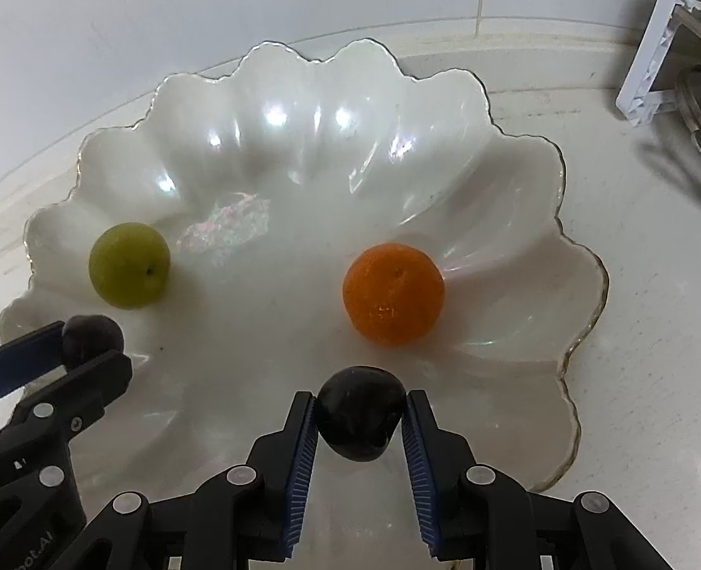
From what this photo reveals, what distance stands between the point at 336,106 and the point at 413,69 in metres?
0.072

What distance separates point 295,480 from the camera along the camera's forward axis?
0.261ft

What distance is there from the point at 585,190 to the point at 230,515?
0.263 metres

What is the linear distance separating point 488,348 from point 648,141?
255 millimetres

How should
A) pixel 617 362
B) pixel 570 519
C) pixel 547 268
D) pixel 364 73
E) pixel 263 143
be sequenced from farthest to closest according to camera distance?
1. pixel 263 143
2. pixel 364 73
3. pixel 617 362
4. pixel 547 268
5. pixel 570 519

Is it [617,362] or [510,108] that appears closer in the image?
[617,362]

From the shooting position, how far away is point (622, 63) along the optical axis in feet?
0.786

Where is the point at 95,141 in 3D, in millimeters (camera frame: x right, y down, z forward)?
(-157, -89, 189)

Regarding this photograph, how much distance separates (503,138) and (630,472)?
183mm

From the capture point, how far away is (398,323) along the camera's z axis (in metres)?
0.161

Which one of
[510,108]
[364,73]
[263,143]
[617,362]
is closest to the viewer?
[617,362]

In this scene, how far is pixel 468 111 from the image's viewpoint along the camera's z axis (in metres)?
0.174

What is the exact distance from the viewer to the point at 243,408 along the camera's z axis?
17.7cm

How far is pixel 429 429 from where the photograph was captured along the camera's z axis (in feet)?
0.318

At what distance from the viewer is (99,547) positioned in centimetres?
5.0

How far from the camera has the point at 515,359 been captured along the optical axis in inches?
5.49

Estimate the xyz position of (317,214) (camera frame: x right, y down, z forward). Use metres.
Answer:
(-0.019, -0.041, 0.220)

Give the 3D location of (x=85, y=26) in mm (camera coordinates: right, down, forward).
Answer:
(-162, -159, 155)

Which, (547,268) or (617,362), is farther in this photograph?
(617,362)

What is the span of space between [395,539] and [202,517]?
0.078 meters

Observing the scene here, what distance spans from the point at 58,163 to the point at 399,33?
270mm

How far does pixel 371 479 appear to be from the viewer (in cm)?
14.7

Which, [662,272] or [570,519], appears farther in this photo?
[662,272]
